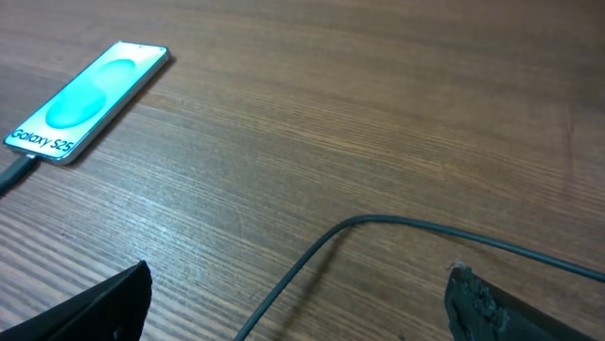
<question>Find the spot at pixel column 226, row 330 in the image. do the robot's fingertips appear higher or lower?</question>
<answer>In the image, the robot's fingertips appear higher than the spot at pixel column 226, row 330.</answer>
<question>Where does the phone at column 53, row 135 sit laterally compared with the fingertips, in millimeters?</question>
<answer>Maybe 193 mm left.</answer>
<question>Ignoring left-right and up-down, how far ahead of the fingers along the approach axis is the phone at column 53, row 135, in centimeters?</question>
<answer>The phone at column 53, row 135 is 15 cm ahead.</answer>
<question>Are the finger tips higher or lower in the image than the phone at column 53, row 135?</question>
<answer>The finger tips are lower in the image.</answer>
